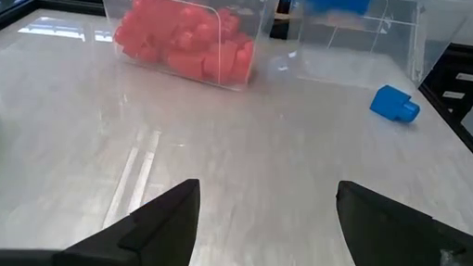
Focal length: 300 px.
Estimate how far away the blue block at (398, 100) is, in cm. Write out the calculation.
True size ≈ 4.1 cm
Edge pixels: (389, 119), (403, 91)
Size in pixels = √((403 − 389)² + (119 − 91)²) = 31 px
Depth = focal length × true size / size in pixels = 300 × 4.1 / 31 = 39.7 cm
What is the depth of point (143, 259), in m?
0.062
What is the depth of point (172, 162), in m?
0.311
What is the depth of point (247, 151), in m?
0.337
